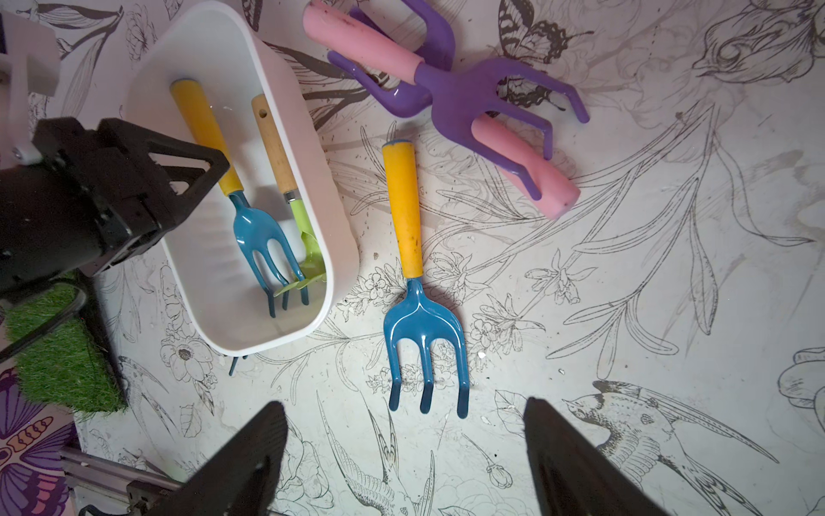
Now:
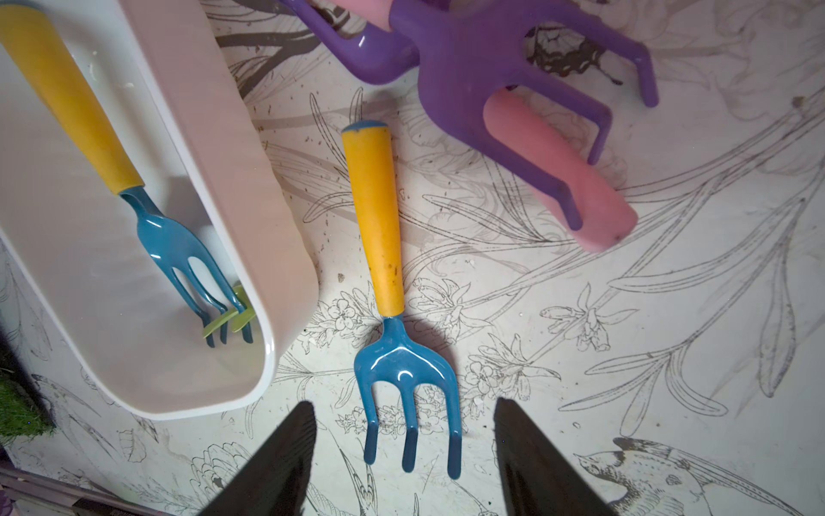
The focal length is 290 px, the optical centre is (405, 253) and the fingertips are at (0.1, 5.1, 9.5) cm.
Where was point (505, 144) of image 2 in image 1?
[486, 145]
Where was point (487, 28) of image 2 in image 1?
[474, 80]
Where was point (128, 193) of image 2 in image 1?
[234, 194]
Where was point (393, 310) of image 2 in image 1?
[414, 272]
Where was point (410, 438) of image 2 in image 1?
[426, 392]
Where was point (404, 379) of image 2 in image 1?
[422, 336]
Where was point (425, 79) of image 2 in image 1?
[436, 111]
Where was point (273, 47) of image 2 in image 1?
[338, 98]
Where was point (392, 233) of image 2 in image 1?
[414, 214]
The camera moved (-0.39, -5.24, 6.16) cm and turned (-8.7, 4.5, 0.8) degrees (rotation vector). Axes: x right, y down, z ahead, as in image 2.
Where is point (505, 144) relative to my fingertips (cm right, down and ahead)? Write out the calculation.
In image 1: (486, 145)
Lens distortion: small, but non-square pixels can throw off triangulation
Estimated depth ≈ 11.6 cm
Right of the camera ≈ 4.0 cm
Down from the camera ≈ -4.0 cm
Offset = (right, down, depth) - fingertips = (4.0, -4.0, 11.6) - (0.1, 5.1, 9.5) = (3.9, -9.1, 2.1) cm
Between the fingers? no
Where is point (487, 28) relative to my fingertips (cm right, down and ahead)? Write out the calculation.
In image 1: (474, 80)
Lens distortion: small
Corrected for the turn = (474, 80) rotated by (8.7, -4.5, -0.8) degrees = (454, 16)
Parallax in x = 454 - 487 = -33 px
Pixels from centre = 454 - 405 = 49 px
Depth = (focal length · move right - pixels from centre · move ahead) / parallax = (290 · (-0.39) - 49 · 6.16) / (-33) = (-113.1 - 301.84) / (-33) = -414.94 / (-33) = 12.6 cm
Right of the camera ≈ 3.6 cm
Down from the camera ≈ -9.1 cm
Offset = (right, down, depth) - fingertips = (3.6, -9.1, 12.6) - (0.1, 5.1, 9.5) = (3.5, -14.2, 3.1) cm
Between the fingers? no
